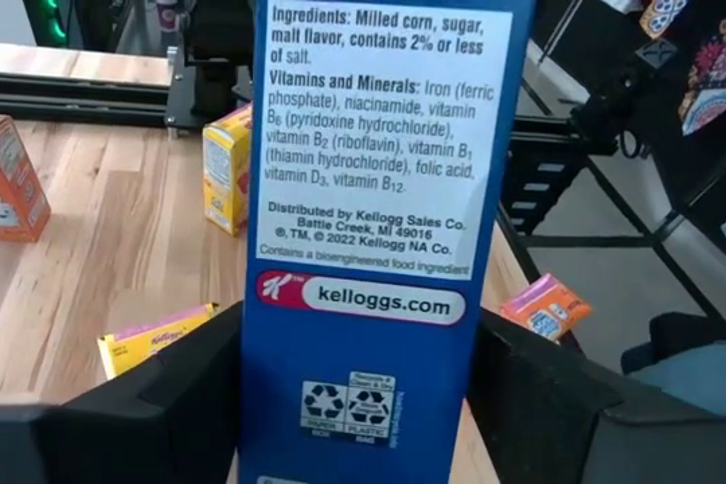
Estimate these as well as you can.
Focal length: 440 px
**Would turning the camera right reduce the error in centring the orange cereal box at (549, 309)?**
Yes.

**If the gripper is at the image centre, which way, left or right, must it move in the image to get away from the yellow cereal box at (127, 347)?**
Right.

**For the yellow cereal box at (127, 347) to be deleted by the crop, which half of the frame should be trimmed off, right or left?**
Left.

